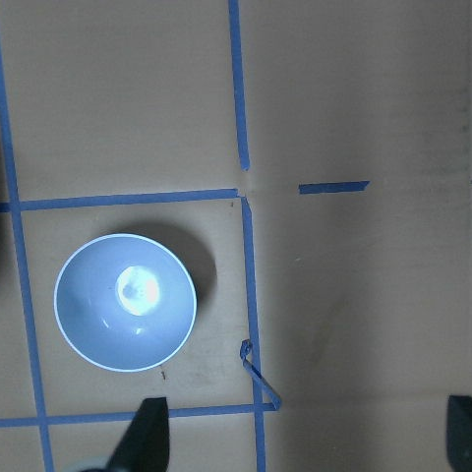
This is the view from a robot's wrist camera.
[request] What's the along-axis gap between the gripper tips and the bowl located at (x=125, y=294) (centimetres)? Number only.
[reply] 32.1
[request] How far across, left or right, is the bowl from the jaws (centimetres)? Number only. Use signs: + is right.
[reply] -17.2
